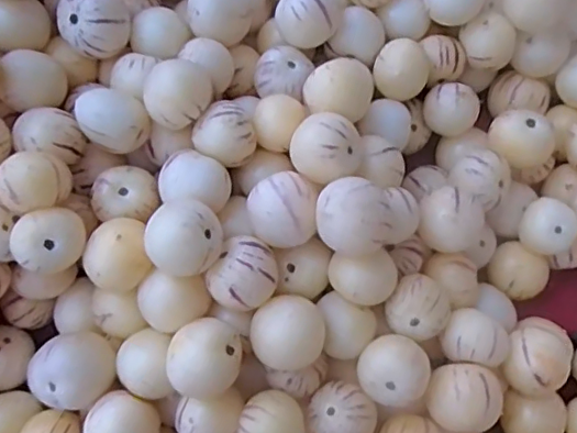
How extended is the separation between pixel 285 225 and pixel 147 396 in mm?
154

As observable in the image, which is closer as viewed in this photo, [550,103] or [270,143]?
[270,143]

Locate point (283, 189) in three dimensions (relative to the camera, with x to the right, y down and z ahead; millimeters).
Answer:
(-4, -18, 418)

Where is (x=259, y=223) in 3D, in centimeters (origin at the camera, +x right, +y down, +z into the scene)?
(-2.0, 0.5, 42.8)

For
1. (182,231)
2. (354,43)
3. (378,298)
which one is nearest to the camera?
(182,231)

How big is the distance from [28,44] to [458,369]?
41.1 cm

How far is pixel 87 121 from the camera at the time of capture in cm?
44.9

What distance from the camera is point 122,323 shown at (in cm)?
44.8

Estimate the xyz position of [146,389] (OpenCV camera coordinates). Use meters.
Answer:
(-0.097, 0.119, 0.426)

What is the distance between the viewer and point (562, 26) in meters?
0.506

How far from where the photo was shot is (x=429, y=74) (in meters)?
0.514

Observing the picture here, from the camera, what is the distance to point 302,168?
1.401 ft

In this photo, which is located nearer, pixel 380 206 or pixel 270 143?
pixel 380 206

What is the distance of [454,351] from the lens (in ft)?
1.446

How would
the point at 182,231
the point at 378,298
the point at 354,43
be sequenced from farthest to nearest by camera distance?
the point at 354,43 → the point at 378,298 → the point at 182,231

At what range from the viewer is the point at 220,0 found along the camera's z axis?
0.479 m

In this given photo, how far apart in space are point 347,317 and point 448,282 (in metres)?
0.085

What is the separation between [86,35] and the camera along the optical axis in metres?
0.468

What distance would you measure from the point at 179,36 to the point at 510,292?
0.338m

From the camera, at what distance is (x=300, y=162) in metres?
0.429

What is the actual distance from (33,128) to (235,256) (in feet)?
0.570

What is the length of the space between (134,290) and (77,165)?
107mm
